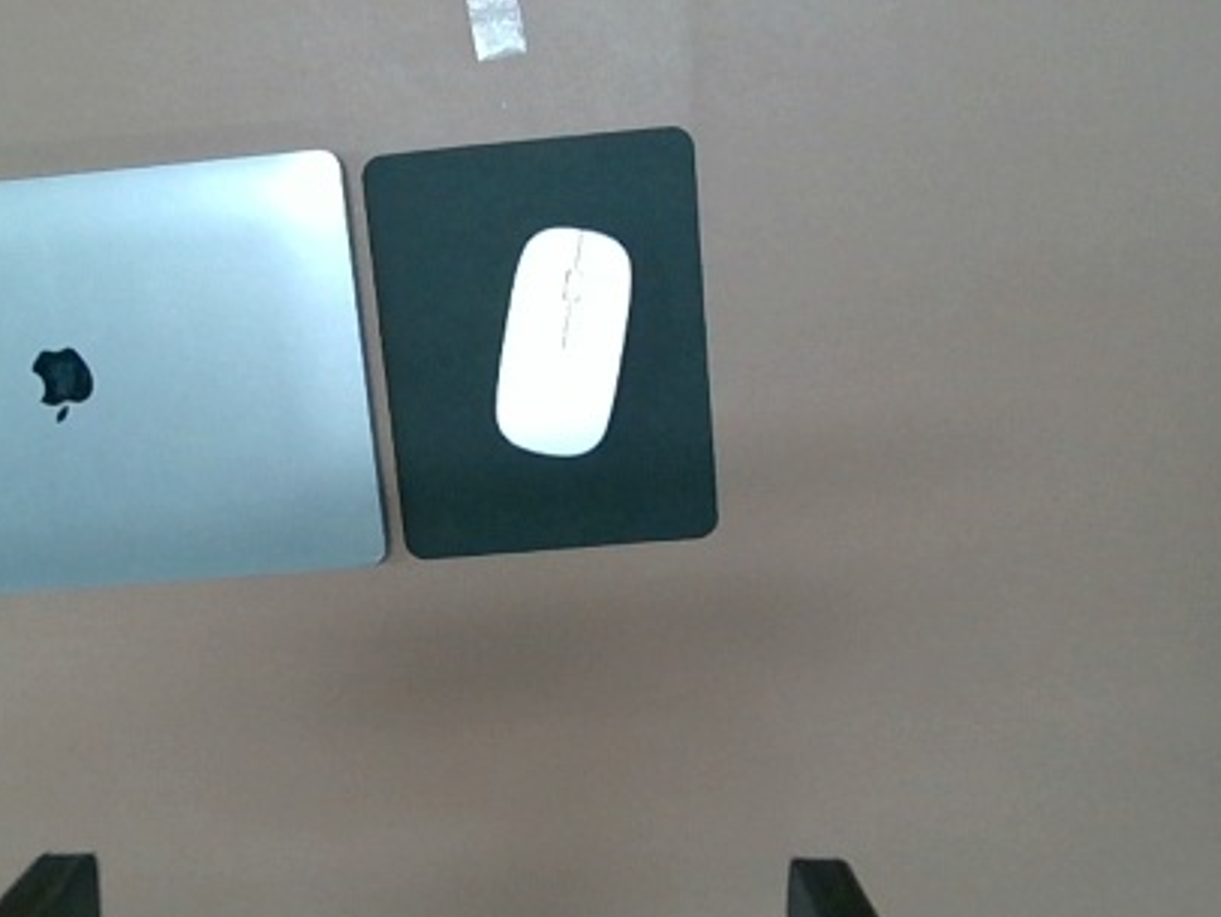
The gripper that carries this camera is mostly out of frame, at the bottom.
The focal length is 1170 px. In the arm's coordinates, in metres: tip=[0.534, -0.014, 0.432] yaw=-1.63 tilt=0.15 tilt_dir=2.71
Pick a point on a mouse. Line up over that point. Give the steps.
Mouse: at (563, 338)
Where the gripper would land: (546, 374)
Offset right in the image ≈ 0.009 m
Offset up in the image ≈ 0.018 m
Image right, in the arm's axes = (cos(yaw), sin(yaw)) = (cos(-1.63), sin(-1.63)) = (-0.059, -0.998)
Image up, in the arm's axes = (-sin(yaw), cos(yaw)) = (0.998, -0.059)
Move = offset right · image right + offset up · image up = 0.009 · (-0.059, -0.998) + 0.018 · (0.998, -0.059) = (0.017, -0.010) m
New position = tip + move = (0.534, -0.014) + (0.017, -0.010) = (0.551, -0.024) m
Length of the move = √(0.017² + (-0.010)²) = 0.01972 m
Already lined up (within 0.02 m)? 0.01972 < 0.02, so yes
